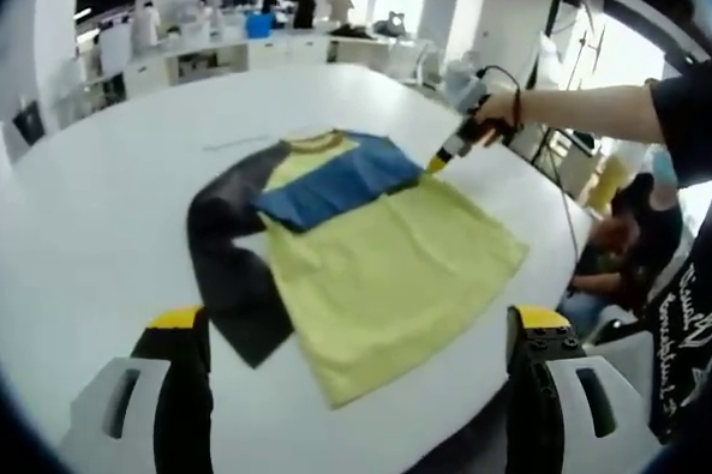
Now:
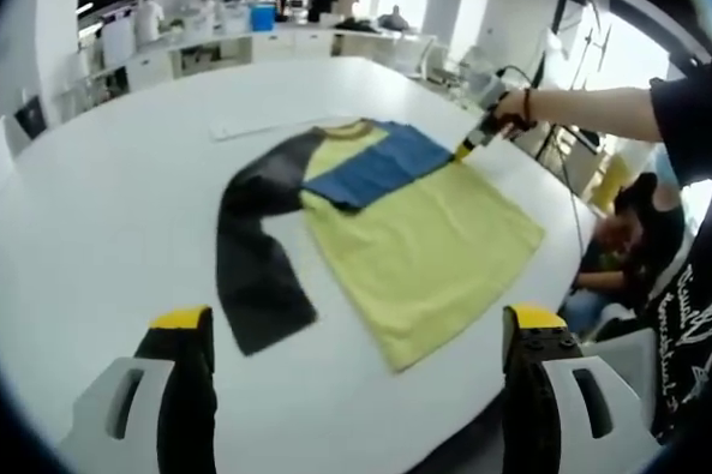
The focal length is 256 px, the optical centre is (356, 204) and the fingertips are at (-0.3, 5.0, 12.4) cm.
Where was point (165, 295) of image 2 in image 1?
[143, 309]
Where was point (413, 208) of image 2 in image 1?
[374, 227]
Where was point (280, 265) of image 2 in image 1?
[260, 278]
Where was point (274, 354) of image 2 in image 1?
[237, 379]
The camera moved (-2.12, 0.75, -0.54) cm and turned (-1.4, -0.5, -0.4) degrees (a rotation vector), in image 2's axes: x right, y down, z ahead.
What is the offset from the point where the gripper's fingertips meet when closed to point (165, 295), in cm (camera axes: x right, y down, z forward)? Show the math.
Same point in image 1: (143, 309)
Lens distortion: too large to triangulate
Depth by eye ≈ 21.1 cm
Right of the camera ≈ -21.3 cm
Down from the camera ≈ 10.2 cm
From the fingertips = (right, down, depth) - fingertips = (-21.3, 10.2, 21.1) - (-0.3, 5.0, 12.4) = (-21.0, 5.2, 8.7) cm
If I closed now, would that point be between the fingertips? no
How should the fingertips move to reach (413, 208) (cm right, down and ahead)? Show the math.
Same point in image 1: (374, 227)
Lens distortion: too large to triangulate
Depth by eye ≈ 36.8 cm
Right of the camera = (x - centre x) × depth / focal length = (413 - 356) × 36.8 / 256 = 8.2 cm
Down from the camera = (y - centre y) × depth / focal length = (208 - 204) × 36.8 / 256 = 0.6 cm
From the fingertips = (right, down, depth) - fingertips = (8.2, 0.6, 36.8) - (-0.3, 5.0, 12.4) = (8.5, -4.4, 24.4) cm
If I closed now, would that point be between the fingertips? no
